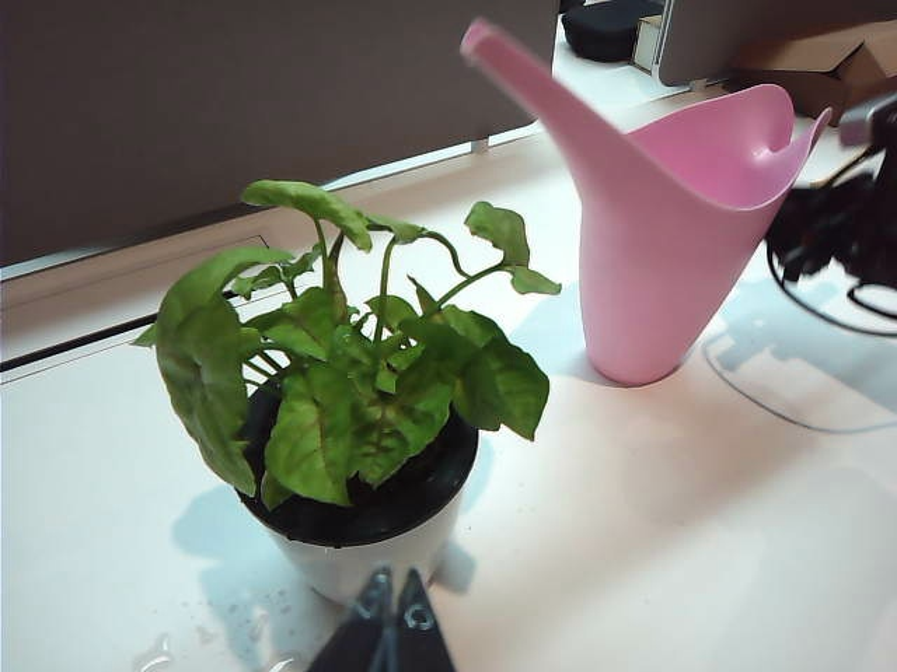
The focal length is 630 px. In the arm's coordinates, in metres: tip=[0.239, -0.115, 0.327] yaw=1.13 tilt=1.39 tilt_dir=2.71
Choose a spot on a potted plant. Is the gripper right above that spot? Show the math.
Potted plant: at (338, 412)
Where the gripper would land: below the image
Gap right in the image: about -0.042 m
Gap up in the image: about 0.123 m
Image right, in the arm's axes = (cos(yaw), sin(yaw)) = (cos(1.13), sin(1.13)) = (0.427, 0.904)
Image up, in the arm's axes = (-sin(yaw), cos(yaw)) = (-0.904, 0.427)
Move = gap right * image right + gap up * image up = -0.042 * (0.427, 0.904) + 0.123 * (-0.904, 0.427) = (-0.129, 0.015) m
Goal = tip + move = (0.239, -0.115) + (-0.129, 0.015) = (0.110, -0.100) m
Length of the move = sqrt((-0.129)^2 + 0.015^2) = 0.130 m
Lined up (within 0.02 m)? 0.130 >= 0.02, so no
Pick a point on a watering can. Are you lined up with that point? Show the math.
Watering can: at (683, 192)
Where the gripper would land: below the image
Gap right in the image: about 0.136 m
Gap up in the image: about 0.306 m
Image right, in the arm's axes = (cos(yaw), sin(yaw)) = (cos(1.13), sin(1.13)) = (0.427, 0.904)
Image up, in the arm's axes = (-sin(yaw), cos(yaw)) = (-0.904, 0.427)
Move = gap right * image right + gap up * image up = 0.136 * (0.427, 0.904) + 0.306 * (-0.904, 0.427) = (-0.219, 0.254) m
Goal = tip + move = (0.239, -0.115) + (-0.219, 0.254) = (0.020, 0.139) m
Length of the move = sqrt((-0.219)^2 + 0.254^2) = 0.335 m
Lined up (within 0.02 m)? 0.335 >= 0.02, so no
